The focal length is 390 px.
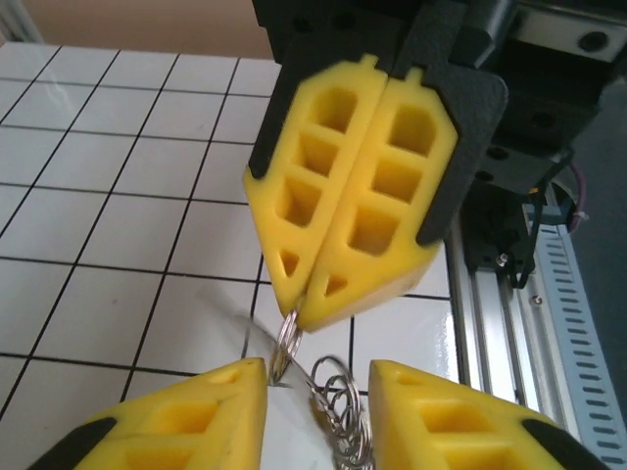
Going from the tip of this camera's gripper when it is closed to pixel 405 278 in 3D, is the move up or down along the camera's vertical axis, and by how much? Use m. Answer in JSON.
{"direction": "up", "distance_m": 0.024}

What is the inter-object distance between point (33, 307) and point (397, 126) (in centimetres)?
43.4

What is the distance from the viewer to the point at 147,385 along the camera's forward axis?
0.348m

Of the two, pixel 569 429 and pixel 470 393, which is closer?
pixel 470 393

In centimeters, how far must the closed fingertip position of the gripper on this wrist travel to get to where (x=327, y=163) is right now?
5.3

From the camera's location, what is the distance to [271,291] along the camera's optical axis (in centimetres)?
39.9

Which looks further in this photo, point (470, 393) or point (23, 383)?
point (23, 383)

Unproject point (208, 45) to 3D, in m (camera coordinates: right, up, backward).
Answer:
(-0.181, 0.335, -0.672)

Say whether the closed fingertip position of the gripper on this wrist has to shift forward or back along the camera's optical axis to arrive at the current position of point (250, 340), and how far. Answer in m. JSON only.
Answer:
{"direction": "forward", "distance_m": 0.278}

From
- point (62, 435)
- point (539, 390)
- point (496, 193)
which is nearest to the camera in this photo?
point (62, 435)

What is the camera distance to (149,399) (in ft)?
0.234

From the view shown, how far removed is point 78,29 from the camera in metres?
0.678

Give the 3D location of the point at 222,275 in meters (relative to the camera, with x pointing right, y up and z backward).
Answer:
(-0.094, -0.041, -0.409)

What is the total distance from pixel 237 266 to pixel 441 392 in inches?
14.06

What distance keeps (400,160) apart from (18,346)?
428mm

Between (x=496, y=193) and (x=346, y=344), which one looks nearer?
(x=346, y=344)

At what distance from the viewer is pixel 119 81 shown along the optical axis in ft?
1.933

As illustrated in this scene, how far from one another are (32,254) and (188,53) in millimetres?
437

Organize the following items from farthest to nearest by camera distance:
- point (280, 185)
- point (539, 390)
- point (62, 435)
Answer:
point (539, 390)
point (62, 435)
point (280, 185)

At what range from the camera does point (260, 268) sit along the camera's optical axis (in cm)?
41.4

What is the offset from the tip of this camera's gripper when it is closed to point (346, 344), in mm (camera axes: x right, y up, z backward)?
(32, -68, -276)

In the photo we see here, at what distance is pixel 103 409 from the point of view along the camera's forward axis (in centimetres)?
33.7

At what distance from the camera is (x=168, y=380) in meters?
0.351

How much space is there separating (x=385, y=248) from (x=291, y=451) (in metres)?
0.286

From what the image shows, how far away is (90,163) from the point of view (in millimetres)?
496

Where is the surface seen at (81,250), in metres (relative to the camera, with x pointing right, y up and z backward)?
(-0.254, -0.014, -0.425)

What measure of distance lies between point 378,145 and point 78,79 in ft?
2.173
